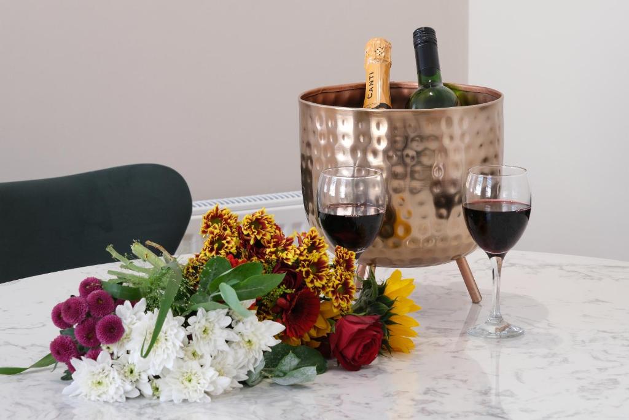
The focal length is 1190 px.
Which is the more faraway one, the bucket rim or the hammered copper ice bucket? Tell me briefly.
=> The bucket rim.
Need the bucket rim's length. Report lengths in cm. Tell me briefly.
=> close to 26 centimetres
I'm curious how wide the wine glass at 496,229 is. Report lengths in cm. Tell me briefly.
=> Probably around 6 centimetres.
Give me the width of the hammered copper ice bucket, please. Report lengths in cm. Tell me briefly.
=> Around 26 centimetres, I'd say.
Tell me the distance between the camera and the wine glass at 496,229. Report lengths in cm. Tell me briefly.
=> Depth: 128 centimetres.
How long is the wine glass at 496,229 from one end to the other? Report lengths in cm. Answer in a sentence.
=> It's 19 centimetres long.
